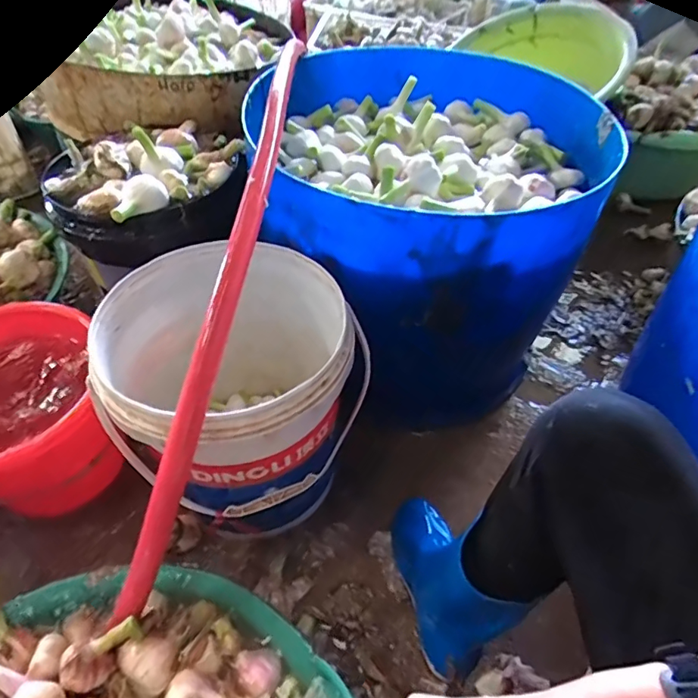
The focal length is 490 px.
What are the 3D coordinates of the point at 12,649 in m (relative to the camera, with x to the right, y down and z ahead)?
(-0.338, 0.301, 0.497)

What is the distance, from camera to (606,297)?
46.52 inches

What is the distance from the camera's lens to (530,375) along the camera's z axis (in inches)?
40.22

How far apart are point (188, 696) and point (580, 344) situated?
961mm

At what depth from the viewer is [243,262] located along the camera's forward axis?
514 mm

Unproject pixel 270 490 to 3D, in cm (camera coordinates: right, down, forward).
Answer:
(-10.1, 18.3, 63.6)

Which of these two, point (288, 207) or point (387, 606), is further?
point (387, 606)

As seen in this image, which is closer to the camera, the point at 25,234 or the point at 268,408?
the point at 268,408

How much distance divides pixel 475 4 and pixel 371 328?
155.1 centimetres

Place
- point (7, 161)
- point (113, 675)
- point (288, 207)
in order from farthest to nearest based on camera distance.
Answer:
1. point (7, 161)
2. point (288, 207)
3. point (113, 675)

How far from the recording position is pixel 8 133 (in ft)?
4.22

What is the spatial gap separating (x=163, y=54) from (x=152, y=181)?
453 millimetres

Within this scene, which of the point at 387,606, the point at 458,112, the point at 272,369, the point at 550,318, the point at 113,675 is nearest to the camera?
the point at 113,675

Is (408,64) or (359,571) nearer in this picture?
(359,571)

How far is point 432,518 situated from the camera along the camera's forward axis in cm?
76.2

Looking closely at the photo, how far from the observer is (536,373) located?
1.02 m

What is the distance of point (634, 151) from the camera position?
1.24 m

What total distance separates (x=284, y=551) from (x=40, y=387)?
1.444ft

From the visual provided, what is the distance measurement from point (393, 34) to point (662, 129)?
780mm

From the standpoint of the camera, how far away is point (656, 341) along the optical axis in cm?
59.5

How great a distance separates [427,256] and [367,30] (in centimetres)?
114.8

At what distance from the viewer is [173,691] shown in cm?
46.1

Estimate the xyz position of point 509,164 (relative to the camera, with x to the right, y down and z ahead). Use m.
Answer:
(0.257, -0.296, 0.795)
